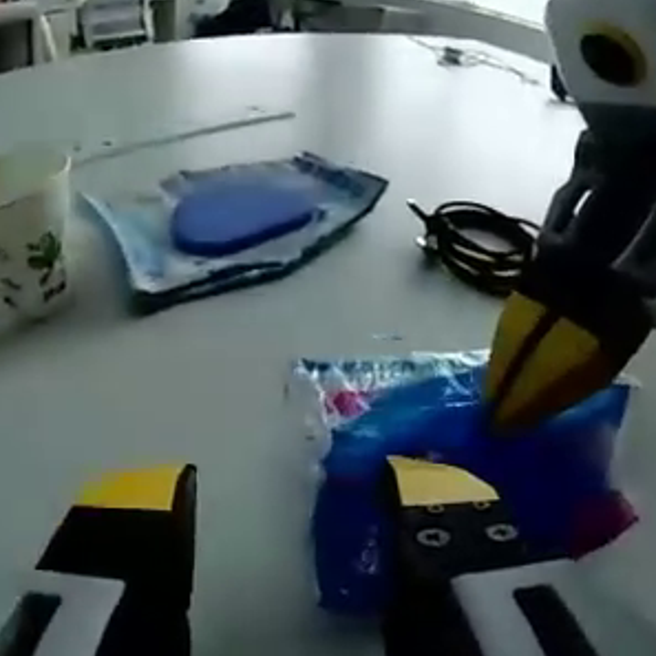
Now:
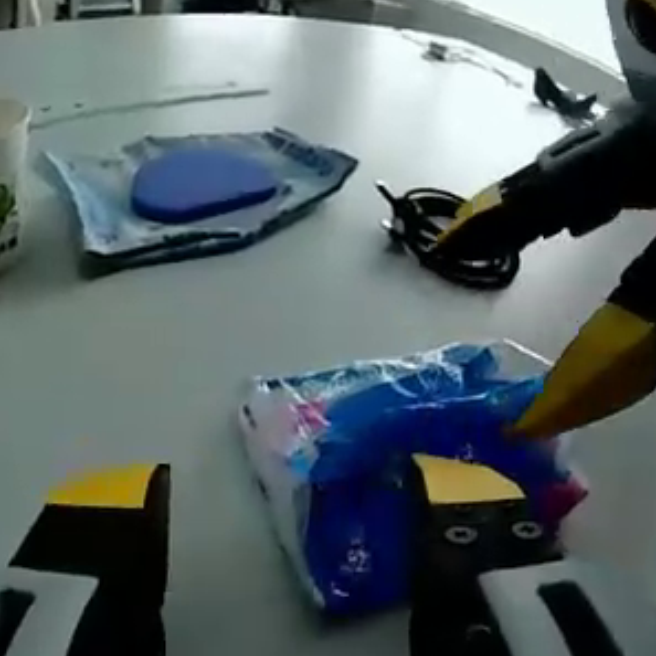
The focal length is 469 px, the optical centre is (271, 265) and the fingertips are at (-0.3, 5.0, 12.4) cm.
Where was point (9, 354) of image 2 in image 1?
[69, 395]
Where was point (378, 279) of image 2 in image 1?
[416, 296]
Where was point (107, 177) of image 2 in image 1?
[145, 215]
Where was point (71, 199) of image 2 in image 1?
[115, 240]
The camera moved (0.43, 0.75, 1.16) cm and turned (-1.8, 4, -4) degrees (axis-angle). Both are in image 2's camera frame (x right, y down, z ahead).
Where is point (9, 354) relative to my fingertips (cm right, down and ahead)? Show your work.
Same point in image 1: (69, 395)
Lens distortion: too large to triangulate
Depth by eye ~ 18.9 cm
Right of the camera ~ -12.1 cm
Down from the camera ~ 4.1 cm
From the fingertips = (right, down, depth) - fingertips = (-12.1, 4.1, 18.9) - (-0.3, 5.0, 12.4) = (-11.8, -0.9, 6.5) cm
Would the fingertips close on that exact spot? no
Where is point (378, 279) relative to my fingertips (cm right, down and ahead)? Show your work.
Same point in image 1: (416, 296)
Lens distortion: too large to triangulate
Depth by eye ~ 27.8 cm
Right of the camera ~ 6.5 cm
Down from the camera ~ 0.8 cm
From the fingertips = (right, down, depth) - fingertips = (6.5, 0.8, 27.8) - (-0.3, 5.0, 12.4) = (6.8, -4.2, 15.4) cm
Would the fingertips close on that exact spot? no
